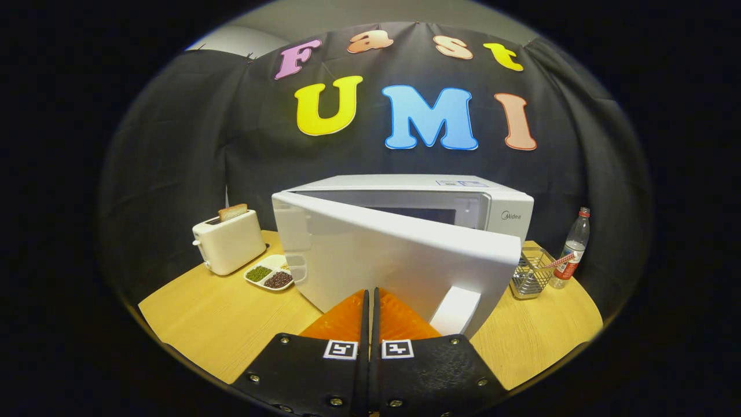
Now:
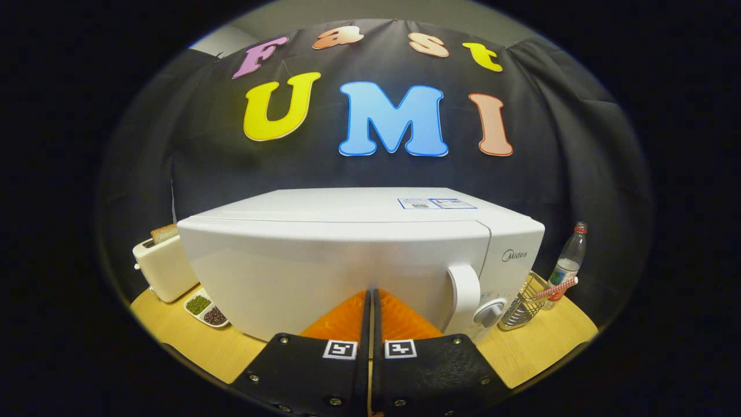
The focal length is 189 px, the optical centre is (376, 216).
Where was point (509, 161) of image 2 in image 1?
[533, 155]
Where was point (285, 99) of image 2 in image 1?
[334, 99]
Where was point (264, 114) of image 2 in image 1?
[316, 112]
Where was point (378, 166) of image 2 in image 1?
[419, 158]
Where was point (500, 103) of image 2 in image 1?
[523, 101]
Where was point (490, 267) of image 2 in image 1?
[493, 224]
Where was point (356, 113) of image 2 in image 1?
[398, 112]
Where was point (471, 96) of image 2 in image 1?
[496, 96]
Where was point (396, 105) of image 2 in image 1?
[431, 106]
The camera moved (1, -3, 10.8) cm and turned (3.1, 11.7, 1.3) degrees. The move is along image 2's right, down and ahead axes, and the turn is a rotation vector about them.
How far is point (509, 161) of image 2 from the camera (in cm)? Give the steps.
Same point in image 1: (533, 155)
Lens distortion: too large to triangulate
Estimated depth ≈ 52.6 cm
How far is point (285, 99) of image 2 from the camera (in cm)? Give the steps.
Same point in image 1: (334, 99)
Lens distortion: too large to triangulate
Estimated depth ≈ 48.6 cm
